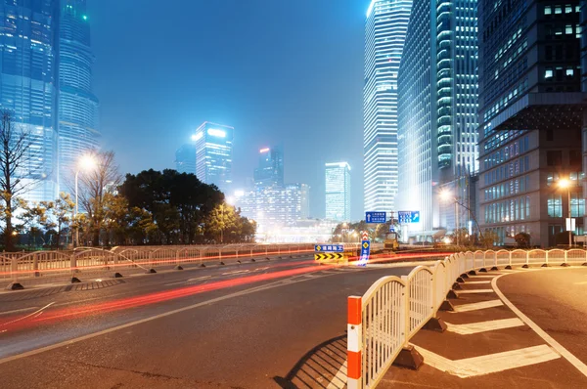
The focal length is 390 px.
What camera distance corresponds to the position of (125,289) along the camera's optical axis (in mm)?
14906

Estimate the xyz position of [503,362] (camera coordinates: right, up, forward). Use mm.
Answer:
(3253, -2601, 6035)

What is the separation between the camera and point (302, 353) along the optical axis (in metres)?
6.50

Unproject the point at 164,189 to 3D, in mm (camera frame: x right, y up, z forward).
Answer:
(-18620, 779, 56344)

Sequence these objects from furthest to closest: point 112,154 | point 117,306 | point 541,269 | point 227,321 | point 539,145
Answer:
point 539,145 → point 112,154 → point 541,269 → point 117,306 → point 227,321

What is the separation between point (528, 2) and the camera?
6975 cm

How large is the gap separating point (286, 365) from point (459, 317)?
5.27m

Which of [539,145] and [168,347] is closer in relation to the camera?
[168,347]

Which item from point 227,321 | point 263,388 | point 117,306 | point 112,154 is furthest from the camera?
point 112,154

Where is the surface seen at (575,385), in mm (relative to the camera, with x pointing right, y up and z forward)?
(3685, -2497, 5082)

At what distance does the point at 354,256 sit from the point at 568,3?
216 feet

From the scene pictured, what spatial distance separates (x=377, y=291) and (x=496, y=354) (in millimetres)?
3274

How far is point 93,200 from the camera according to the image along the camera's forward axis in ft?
124

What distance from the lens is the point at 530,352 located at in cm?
655

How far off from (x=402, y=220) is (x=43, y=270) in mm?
39183

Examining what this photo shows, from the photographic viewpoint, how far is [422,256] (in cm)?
3372

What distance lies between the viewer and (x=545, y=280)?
55.6ft

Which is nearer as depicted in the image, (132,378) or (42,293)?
(132,378)

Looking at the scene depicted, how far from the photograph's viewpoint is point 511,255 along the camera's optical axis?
25.1 m

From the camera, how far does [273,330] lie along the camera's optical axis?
8125mm

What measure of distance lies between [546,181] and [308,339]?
237 feet

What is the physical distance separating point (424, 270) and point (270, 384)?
12.4 ft

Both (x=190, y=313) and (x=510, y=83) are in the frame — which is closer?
(x=190, y=313)
